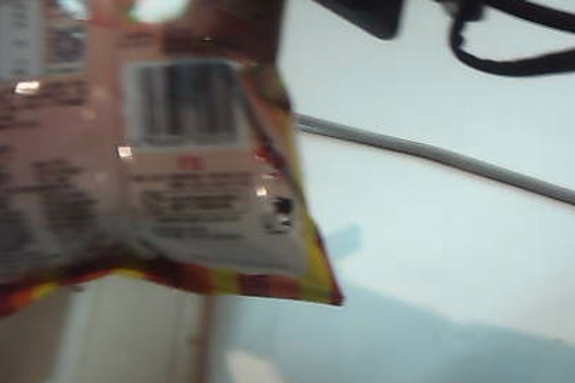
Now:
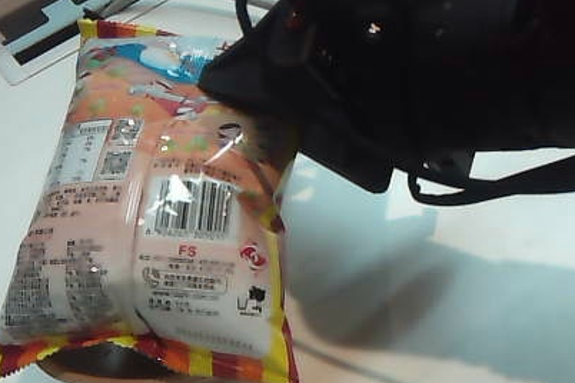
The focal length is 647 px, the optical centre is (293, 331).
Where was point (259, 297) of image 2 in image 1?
moved
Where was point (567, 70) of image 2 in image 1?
moved
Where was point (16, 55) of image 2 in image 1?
out of view
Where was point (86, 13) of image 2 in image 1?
hidden
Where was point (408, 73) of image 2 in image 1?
moved
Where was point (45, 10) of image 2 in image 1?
out of view
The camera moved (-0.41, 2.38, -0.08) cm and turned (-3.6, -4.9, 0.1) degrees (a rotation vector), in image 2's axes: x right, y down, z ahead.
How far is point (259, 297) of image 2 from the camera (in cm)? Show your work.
Same point in image 1: it moved, so can't triangulate
Depth by eye ≈ 25.2 cm
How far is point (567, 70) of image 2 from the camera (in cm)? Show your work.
Same point in image 1: it moved, so can't triangulate
Depth by eye ≈ 19.4 cm
